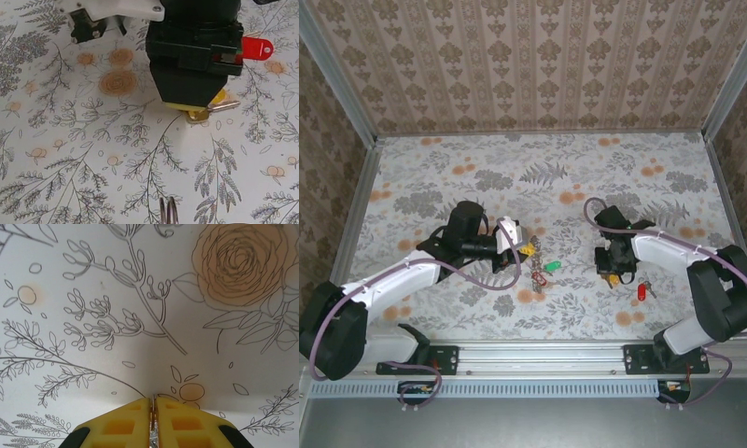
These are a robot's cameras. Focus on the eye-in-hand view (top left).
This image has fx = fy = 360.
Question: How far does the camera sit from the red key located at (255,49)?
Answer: 37.2 centimeters

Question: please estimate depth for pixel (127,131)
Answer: 32.3 centimeters

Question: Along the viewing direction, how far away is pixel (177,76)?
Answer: 26.7 centimeters

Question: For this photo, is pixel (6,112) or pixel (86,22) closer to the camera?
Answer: Pixel (86,22)

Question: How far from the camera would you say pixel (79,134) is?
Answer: 32.5 centimeters

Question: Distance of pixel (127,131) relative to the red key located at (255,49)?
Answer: 16.3 centimeters

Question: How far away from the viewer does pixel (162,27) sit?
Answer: 23.9 centimeters

